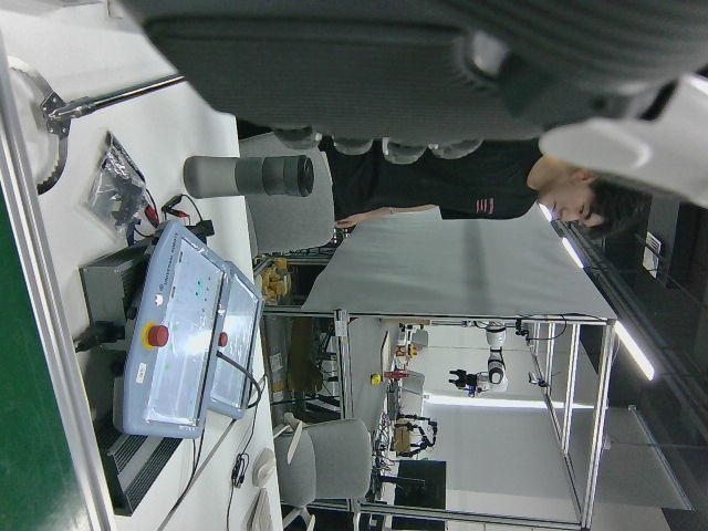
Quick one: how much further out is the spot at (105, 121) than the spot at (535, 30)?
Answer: approx. 67.9 centimeters
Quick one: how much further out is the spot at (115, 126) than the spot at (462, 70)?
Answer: approx. 68.7 centimeters
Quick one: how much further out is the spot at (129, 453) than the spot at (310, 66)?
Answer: approx. 62.7 centimeters
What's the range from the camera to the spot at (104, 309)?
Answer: approx. 69.7 centimeters
